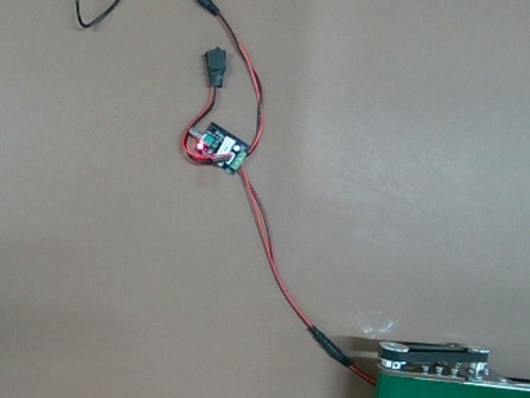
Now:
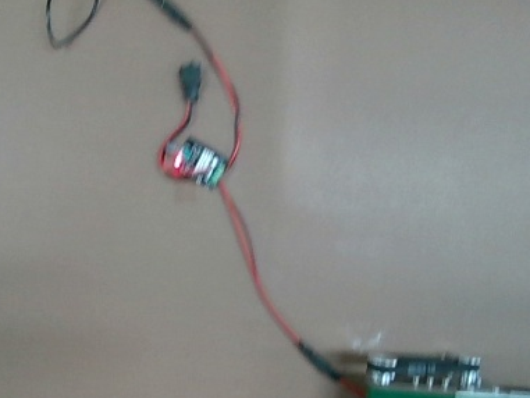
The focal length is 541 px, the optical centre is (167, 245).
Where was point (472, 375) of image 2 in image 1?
[480, 365]
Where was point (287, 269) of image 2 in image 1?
[303, 256]
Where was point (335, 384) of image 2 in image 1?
[346, 370]
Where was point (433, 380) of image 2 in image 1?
[442, 370]
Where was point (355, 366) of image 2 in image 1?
[366, 353]
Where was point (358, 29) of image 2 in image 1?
[384, 20]
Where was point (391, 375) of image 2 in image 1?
[401, 363]
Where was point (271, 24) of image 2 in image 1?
[298, 12]
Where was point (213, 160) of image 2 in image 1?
[235, 146]
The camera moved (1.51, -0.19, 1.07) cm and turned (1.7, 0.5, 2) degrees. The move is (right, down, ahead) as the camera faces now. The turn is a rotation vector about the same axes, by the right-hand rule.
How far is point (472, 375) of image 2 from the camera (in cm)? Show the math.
Same point in image 1: (480, 365)
Lens distortion: small
Without the rotation = (480, 365) rotated by (-1.7, -0.5, -2) degrees = (480, 370)
Disparity in x = 480 - 472 = 8 px, too small to triangulate
Depth by eye ~ 54.0 cm
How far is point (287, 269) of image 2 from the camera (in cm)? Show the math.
Same point in image 1: (303, 256)
Lens distortion: small
Without the rotation = (303, 256) rotated by (-1.7, -0.5, -2) degrees = (299, 267)
Disparity in x = 299 - 287 = 12 px
Pixels from centre = 299 - 167 = 132 px
Depth = (focal length * move right - pixels from centre * move ahead) / disparity = (541 * 1.51 - 132 * 1.07) / 12 = (816.91 - 141.24) / 12 = 675.67 / 12 = 56.3 cm
